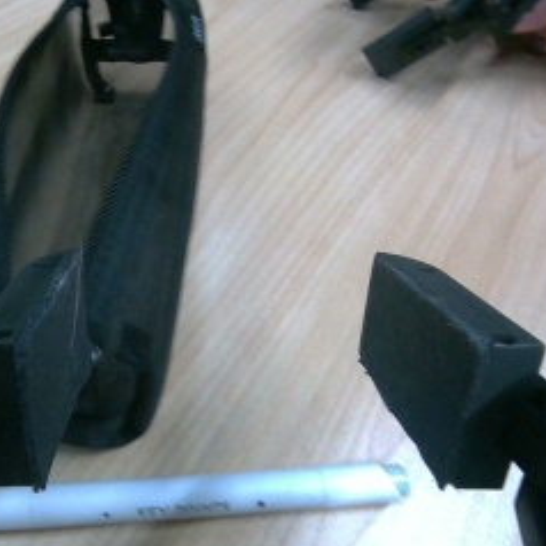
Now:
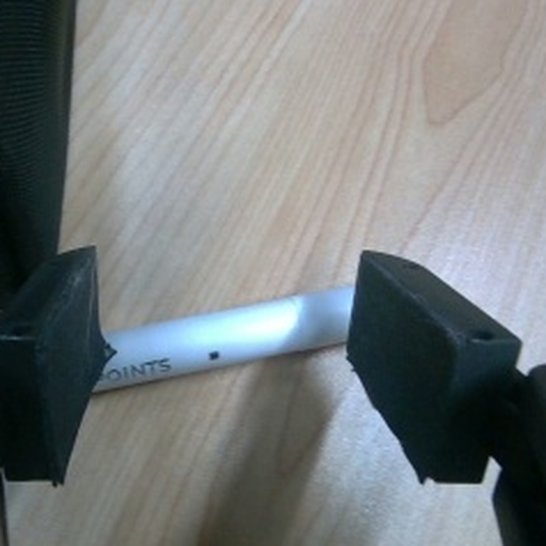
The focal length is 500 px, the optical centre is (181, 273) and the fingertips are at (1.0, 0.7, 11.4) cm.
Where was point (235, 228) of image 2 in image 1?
[280, 405]
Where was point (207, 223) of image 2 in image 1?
[260, 399]
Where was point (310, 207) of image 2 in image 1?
[336, 396]
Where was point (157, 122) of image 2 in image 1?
[230, 317]
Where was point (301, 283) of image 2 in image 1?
[325, 456]
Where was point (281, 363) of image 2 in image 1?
[307, 516]
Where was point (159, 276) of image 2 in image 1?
[222, 436]
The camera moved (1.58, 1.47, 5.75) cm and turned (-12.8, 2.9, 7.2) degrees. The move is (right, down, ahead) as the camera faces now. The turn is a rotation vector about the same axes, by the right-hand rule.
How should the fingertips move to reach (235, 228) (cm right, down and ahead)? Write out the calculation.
In image 1: (280, 405)
Lens distortion: small
Corrected for the turn = (280, 405) rotated by (12.8, -2.9, -7.2) degrees = (260, 279)
Shift in y = 279 - 228 = 51 px
Pixels from centre = 279 - 273 = 6 px
Depth = (focal length * move down - pixels from centre * move ahead) / shift = (500 * 1.47 - 6 * 5.75) / 51 = (735 - 34.5) / 51 = 700.5 / 51 = 13.7 cm
Right of the camera = (x - centre x) * depth / focal length = (235 - 181) * 13.7 / 500 = 1.5 cm
Down from the camera = (y - centre y) * depth / focal length = (228 - 273) * 13.7 / 500 = -1.2 cm
From the fingertips = (right, down, depth) - fingertips = (1.5, -1.2, 13.7) - (1.0, 0.7, 11.4) = (0.5, -1.9, 2.3) cm
Between the fingers? no
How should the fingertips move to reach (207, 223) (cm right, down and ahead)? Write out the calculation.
In image 1: (260, 399)
Lens distortion: small
Corrected for the turn = (260, 399) rotated by (12.8, -2.9, -7.2) degrees = (240, 276)
Shift in y = 276 - 223 = 53 px
Pixels from centre = 276 - 273 = 3 px
Depth = (focal length * move down - pixels from centre * move ahead) / shift = (500 * 1.47 - 3 * 5.75) / 53 = (735 - 17.25) / 53 = 717.75 / 53 = 13.5 cm
Right of the camera = (x - centre x) * depth / focal length = (207 - 181) * 13.5 / 500 = 0.7 cm
Down from the camera = (y - centre y) * depth / focal length = (223 - 273) * 13.5 / 500 = -1.4 cm
From the fingertips = (right, down, depth) - fingertips = (0.7, -1.4, 13.5) - (1.0, 0.7, 11.4) = (-0.3, -2.1, 2.1) cm
Between the fingers? no
